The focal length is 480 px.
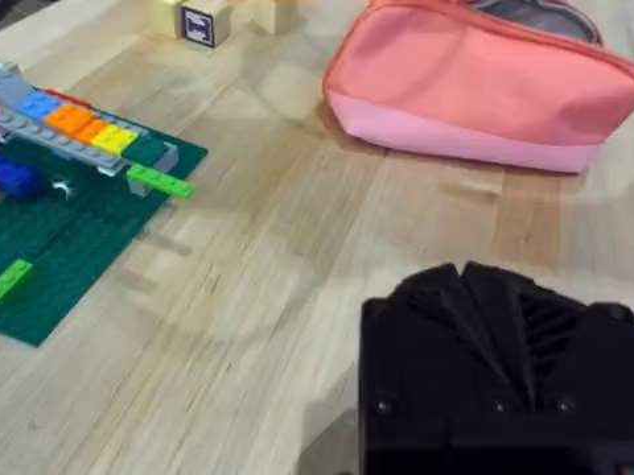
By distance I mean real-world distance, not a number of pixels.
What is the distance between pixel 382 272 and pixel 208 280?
0.331 feet

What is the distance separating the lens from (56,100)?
25.1cm

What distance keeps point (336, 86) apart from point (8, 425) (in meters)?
0.271

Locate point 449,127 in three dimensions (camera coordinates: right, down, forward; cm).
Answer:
(9.5, -7.9, 34.0)

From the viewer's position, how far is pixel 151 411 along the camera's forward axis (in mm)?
221

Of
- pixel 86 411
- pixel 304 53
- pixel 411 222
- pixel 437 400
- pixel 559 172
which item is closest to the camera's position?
pixel 437 400

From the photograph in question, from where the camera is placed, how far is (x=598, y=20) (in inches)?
23.35

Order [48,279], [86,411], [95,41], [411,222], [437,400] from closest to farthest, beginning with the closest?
[437,400] < [86,411] < [48,279] < [411,222] < [95,41]

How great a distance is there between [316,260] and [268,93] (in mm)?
171

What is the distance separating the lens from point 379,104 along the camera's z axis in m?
0.341

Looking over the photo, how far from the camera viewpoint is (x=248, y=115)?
0.369 meters

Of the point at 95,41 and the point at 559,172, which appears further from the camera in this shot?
the point at 95,41

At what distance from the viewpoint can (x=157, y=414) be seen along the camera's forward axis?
8.64 inches

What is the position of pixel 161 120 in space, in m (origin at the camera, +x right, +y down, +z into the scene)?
(-0.110, -0.083, 0.352)

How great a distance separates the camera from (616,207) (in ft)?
1.171

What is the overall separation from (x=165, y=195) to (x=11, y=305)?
0.100m

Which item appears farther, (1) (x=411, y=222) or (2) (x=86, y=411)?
(1) (x=411, y=222)

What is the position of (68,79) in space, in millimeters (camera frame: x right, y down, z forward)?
(-182, -115, 367)

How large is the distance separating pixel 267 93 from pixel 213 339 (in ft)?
0.729

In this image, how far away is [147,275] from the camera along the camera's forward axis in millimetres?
266

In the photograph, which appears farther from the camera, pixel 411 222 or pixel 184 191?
pixel 411 222

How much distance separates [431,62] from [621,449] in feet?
0.919

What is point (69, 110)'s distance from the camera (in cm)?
24.9
